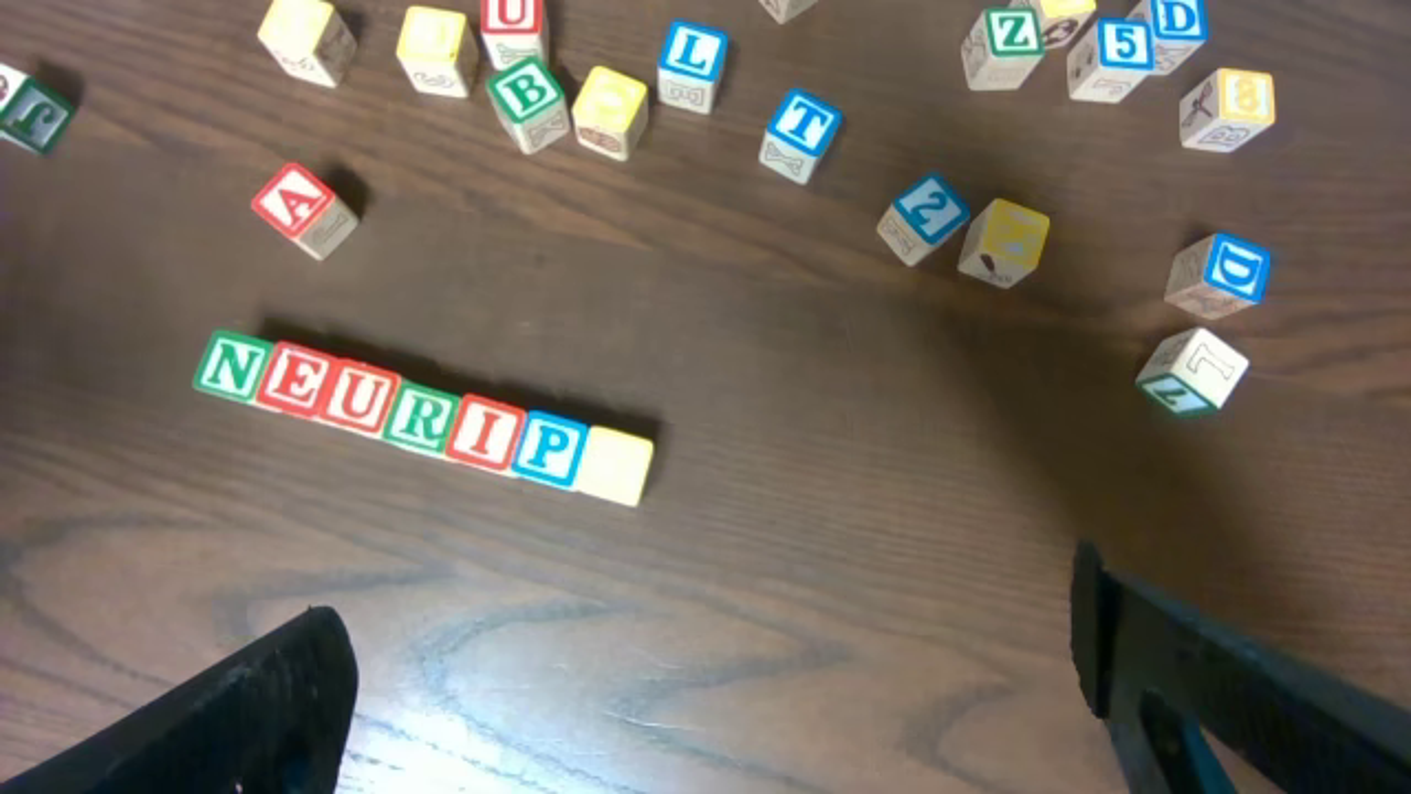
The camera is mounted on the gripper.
The camera sees the ball-picture cube at pixel column 929, row 210 at a depth of 36 cm.
To grasp the ball-picture cube at pixel column 929, row 210, the gripper must open about 4 cm.
